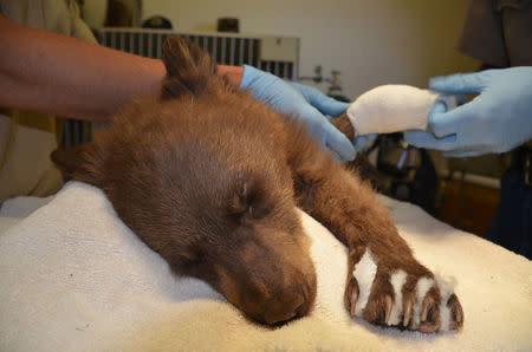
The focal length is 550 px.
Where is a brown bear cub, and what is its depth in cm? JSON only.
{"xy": [251, 200], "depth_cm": 51.0}
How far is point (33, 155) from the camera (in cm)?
75.2
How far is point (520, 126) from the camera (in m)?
0.594
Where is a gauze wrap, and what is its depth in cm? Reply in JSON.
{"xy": [394, 109], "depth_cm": 63.2}
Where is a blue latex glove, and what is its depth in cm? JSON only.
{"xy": [302, 108], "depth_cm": 66.4}
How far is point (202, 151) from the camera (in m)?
0.499
